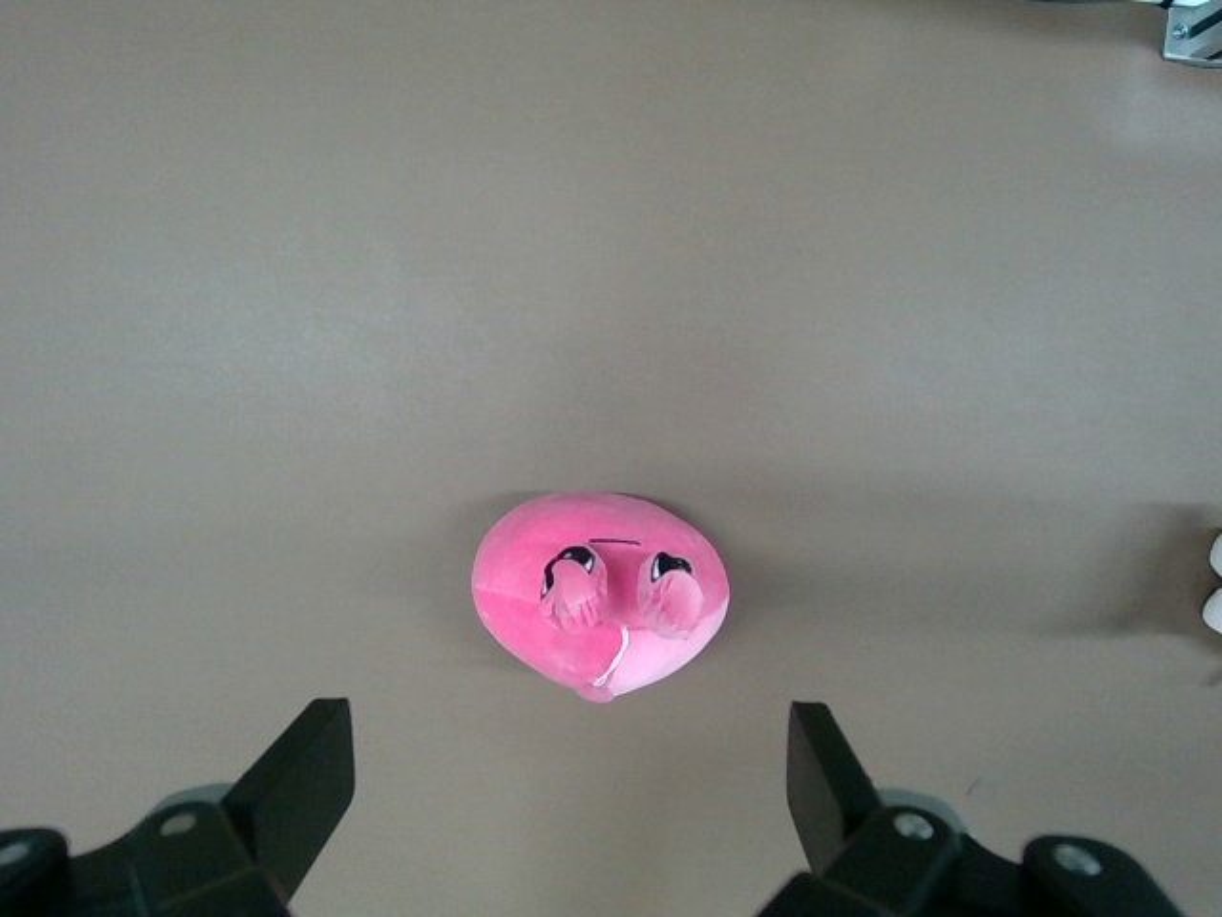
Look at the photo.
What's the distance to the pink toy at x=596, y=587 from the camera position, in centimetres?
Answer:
about 45.0 cm
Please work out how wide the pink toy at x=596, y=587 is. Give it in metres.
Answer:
about 0.173 m
